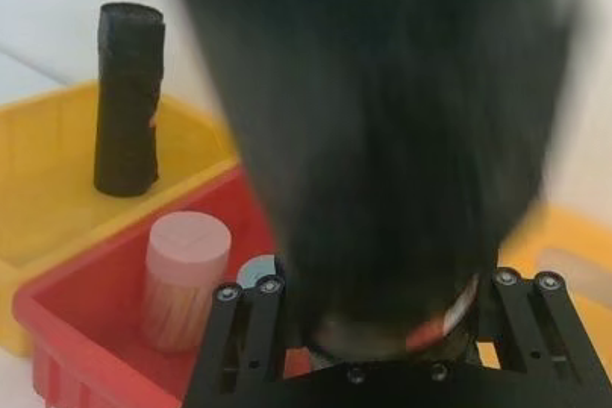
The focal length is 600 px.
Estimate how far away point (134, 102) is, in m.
0.471
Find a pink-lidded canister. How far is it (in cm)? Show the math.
Pixel: (187, 255)
Endpoints: (171, 351), (194, 213)
Span in pixels = sqrt((194 - 171)^2 + (351 - 213)^2) = 140 px
True span: about 8.9 cm
Distance from the camera = focal length * true span / span in pixels = 600 * 8.9 / 140 = 38.1 cm
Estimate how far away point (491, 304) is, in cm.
14.9
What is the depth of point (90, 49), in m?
0.657
